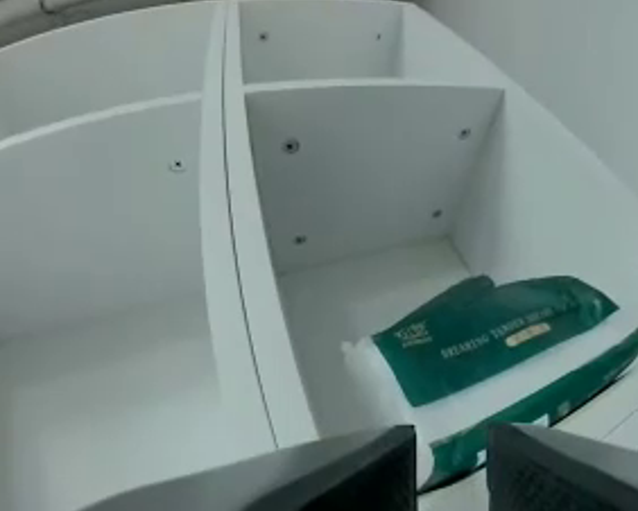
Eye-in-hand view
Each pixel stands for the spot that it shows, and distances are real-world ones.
> Measure how far the spot at (x=548, y=175) and the spot at (x=571, y=313) are from each other. Use a full sentence.
The vector from the spot at (x=548, y=175) to the spot at (x=571, y=313) has a length of 17.8 centimeters.
> Measure how far the spot at (x=410, y=335) and the spot at (x=329, y=475) are from each other. Use a full sentence.
The vector from the spot at (x=410, y=335) to the spot at (x=329, y=475) has a length of 9.5 centimeters.
> Measure how far the spot at (x=433, y=509) and the spot at (x=313, y=340) are from each other. Use a full sentence.
The vector from the spot at (x=433, y=509) to the spot at (x=313, y=340) has a length of 29.7 centimeters.
> Please report the distance between the lens and the spot at (x=473, y=482). Use a full sentence.
In this image, the depth of the spot at (x=473, y=482) is roughly 11.1 centimeters.
> Which is the far one, the spot at (x=313, y=340) or the spot at (x=329, y=475)? Use a full sentence.
In terms of distance to the camera, between the spot at (x=313, y=340) and the spot at (x=329, y=475) the larger belongs to the spot at (x=313, y=340).
> Could you estimate how far the spot at (x=410, y=335) is from the camera? Use a full sentence.
From the viewpoint of this photo, the spot at (x=410, y=335) is 16.1 centimeters away.
> What's the camera's distance to the spot at (x=433, y=509)? Use a full sentence.
The camera sees the spot at (x=433, y=509) at a depth of 9.9 centimeters.
> Which one's nearer, the spot at (x=571, y=313) or the spot at (x=548, y=175)? Use a full sentence.
Checking the spot at (x=571, y=313) against the spot at (x=548, y=175), the one with less depth is the spot at (x=571, y=313).
